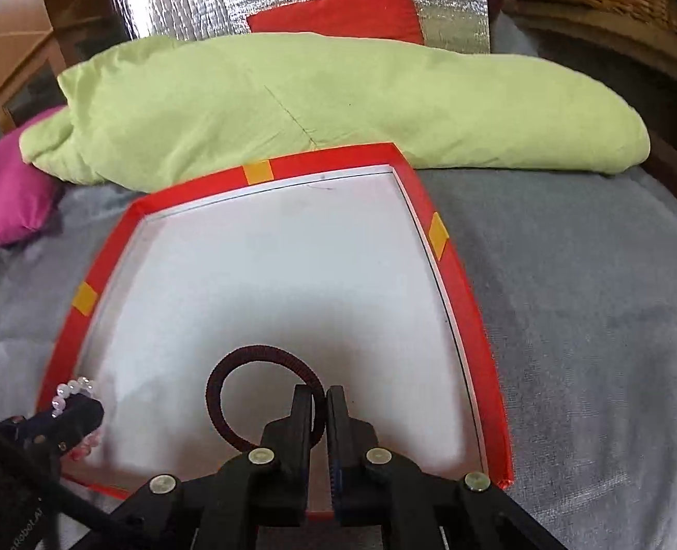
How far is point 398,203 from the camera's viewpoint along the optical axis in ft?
0.796

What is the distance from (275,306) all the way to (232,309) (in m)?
0.029

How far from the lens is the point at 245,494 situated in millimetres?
55

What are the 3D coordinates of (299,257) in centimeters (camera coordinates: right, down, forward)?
(-2.6, -1.2, 21.4)

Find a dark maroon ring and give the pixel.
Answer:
[256, 354]

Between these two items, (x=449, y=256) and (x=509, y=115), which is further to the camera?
(x=509, y=115)

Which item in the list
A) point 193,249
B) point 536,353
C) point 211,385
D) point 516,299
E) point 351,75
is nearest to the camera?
point 211,385

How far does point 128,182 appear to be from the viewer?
0.315 meters

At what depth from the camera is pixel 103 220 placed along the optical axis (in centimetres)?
36.1

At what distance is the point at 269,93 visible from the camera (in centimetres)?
27.3

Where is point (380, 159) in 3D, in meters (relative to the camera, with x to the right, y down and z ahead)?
(0.037, -0.101, 0.264)

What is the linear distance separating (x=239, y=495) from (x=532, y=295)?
192 mm

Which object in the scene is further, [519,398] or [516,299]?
[516,299]

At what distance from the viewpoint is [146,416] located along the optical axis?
145 millimetres

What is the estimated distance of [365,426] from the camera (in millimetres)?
90

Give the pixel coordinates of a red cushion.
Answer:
(339, 10)

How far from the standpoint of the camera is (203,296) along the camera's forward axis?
0.203 meters

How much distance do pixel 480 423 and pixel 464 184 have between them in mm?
212

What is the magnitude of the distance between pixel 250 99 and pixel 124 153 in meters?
0.160
